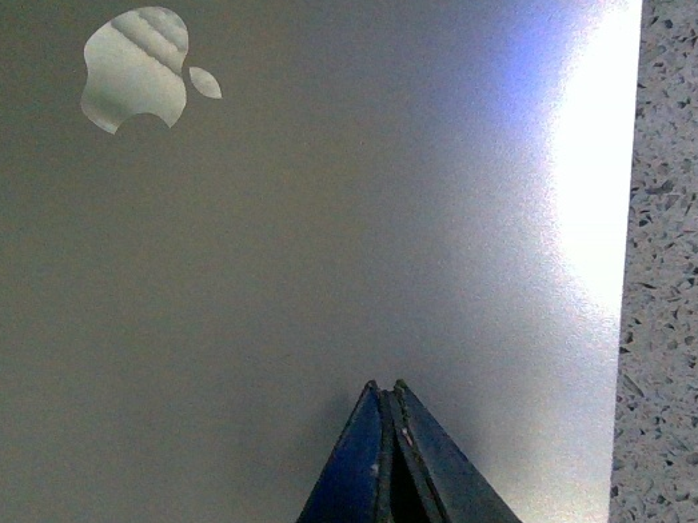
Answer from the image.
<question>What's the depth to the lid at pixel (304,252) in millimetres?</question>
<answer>About 107mm.</answer>
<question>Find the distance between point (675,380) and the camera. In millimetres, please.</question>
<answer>The depth is 105mm.</answer>
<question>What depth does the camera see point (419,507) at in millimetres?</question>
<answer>73mm, roughly.</answer>
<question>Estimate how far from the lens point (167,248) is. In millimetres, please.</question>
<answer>About 113mm.</answer>
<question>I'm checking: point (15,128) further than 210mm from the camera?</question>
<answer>nope</answer>
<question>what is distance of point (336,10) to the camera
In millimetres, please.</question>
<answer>It's roughly 105mm from the lens.</answer>
